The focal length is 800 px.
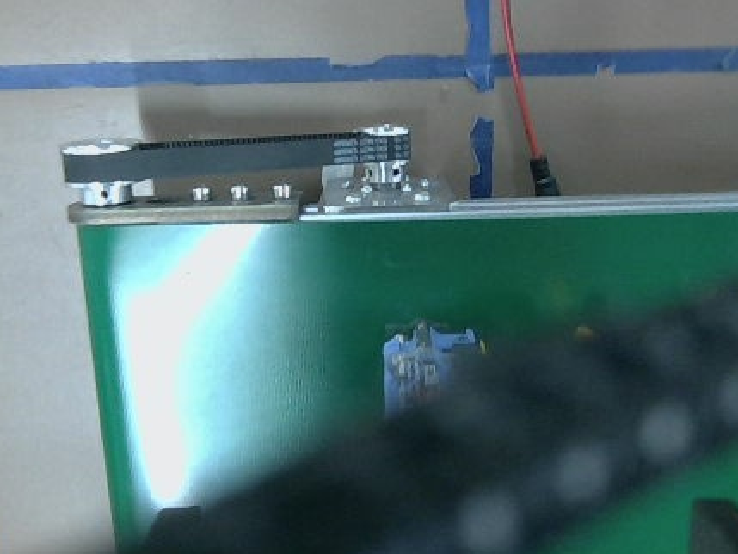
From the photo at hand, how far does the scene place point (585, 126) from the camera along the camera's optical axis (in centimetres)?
33.9

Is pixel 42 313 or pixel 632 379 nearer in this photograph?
pixel 632 379

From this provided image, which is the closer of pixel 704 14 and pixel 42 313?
pixel 704 14

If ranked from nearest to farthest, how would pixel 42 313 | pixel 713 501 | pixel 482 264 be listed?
pixel 713 501, pixel 482 264, pixel 42 313

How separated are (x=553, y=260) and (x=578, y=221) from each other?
17mm

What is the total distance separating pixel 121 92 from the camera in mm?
333

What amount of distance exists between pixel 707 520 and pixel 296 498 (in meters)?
0.07

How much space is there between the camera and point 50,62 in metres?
0.33

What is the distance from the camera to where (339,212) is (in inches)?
11.00

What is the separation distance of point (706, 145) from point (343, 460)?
0.27 metres

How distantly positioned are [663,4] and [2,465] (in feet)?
1.19

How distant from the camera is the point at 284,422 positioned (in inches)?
11.81

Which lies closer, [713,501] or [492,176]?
[713,501]

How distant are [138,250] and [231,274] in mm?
33

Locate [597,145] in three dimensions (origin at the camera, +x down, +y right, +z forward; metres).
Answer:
(-0.057, 0.099, 0.342)

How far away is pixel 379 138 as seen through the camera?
299 millimetres

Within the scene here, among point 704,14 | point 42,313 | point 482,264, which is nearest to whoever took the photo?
point 482,264

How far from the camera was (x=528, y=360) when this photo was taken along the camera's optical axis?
14.7cm

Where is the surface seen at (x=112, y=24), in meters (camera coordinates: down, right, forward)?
(-0.104, -0.106, 0.325)

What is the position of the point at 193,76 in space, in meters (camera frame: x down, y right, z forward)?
(-0.084, -0.074, 0.331)

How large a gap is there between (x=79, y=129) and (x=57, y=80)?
0.073 feet

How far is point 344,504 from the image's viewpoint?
0.414 feet

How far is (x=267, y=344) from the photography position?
291 millimetres
